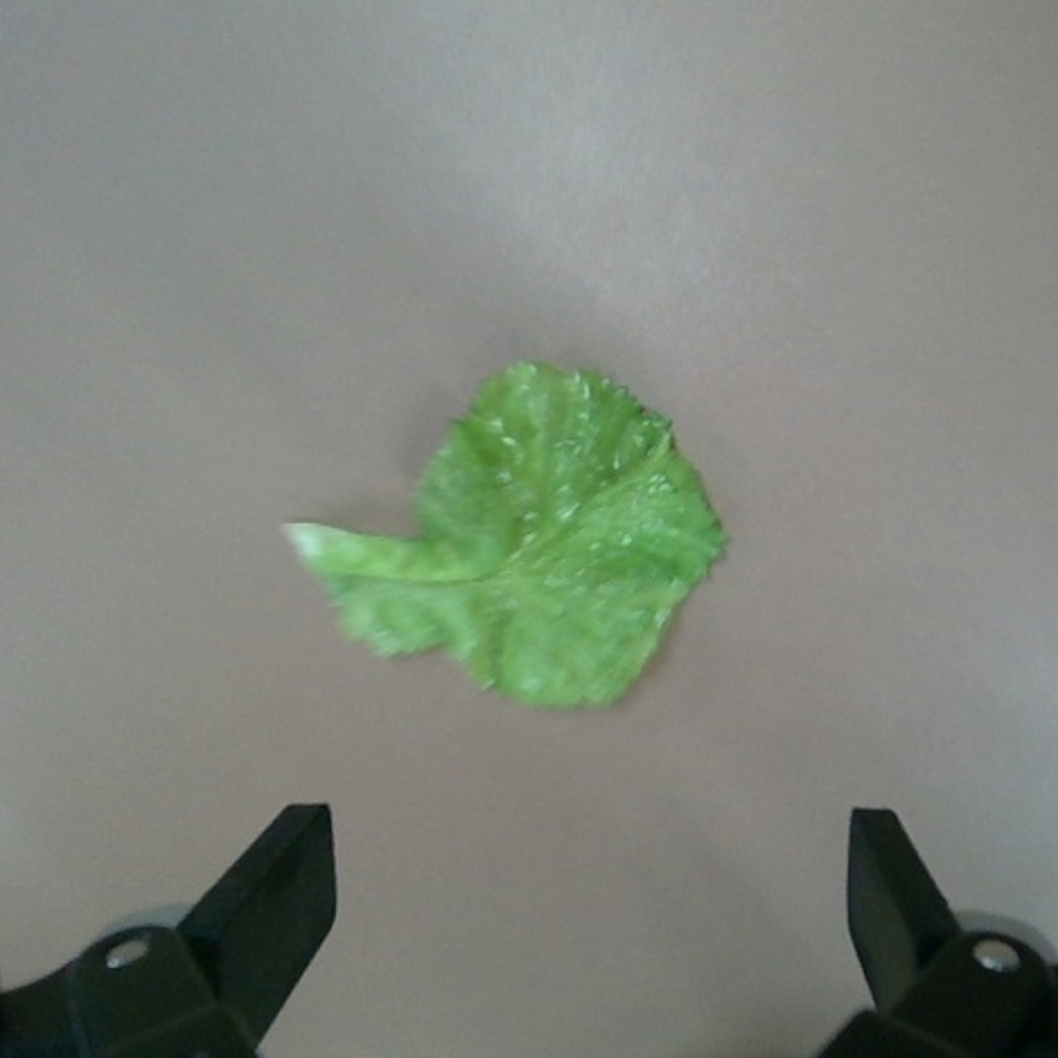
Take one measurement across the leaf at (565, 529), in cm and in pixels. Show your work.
Real size ≈ 13.6 cm
Edge pixels: (392, 655), (675, 450)
Size in the image = √((675 − 392)² + (655 − 450)²) = 349 px
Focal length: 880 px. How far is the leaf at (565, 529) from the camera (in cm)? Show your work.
Depth = focal length × real size ÷ size in the image = 880 × 13.6 ÷ 349 = 34.3 cm
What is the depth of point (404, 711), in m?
0.345
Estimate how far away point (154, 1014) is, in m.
0.092
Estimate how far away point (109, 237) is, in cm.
34.2
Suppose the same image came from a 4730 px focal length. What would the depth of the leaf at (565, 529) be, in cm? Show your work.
Depth = focal length × real size ÷ size in the image = 4730 × 13.6 ÷ 349 = 184.3 cm
